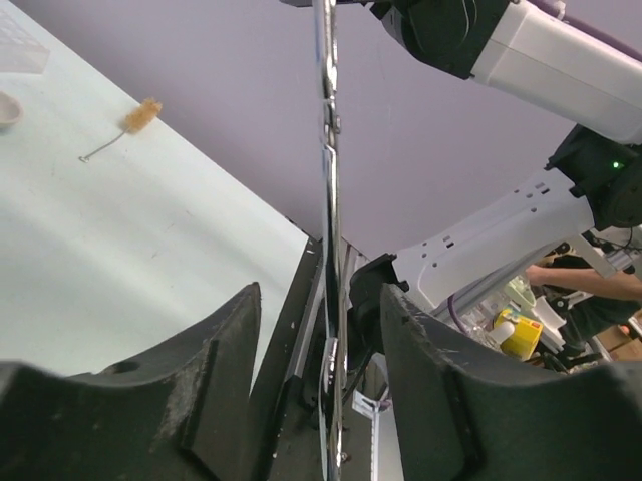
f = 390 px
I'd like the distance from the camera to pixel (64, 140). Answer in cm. Around 46.1cm.
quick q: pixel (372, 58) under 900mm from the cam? Yes.
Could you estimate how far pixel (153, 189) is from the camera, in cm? Around 51.1cm.
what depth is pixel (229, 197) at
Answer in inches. Around 24.4in.
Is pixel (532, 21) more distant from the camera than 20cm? Yes.
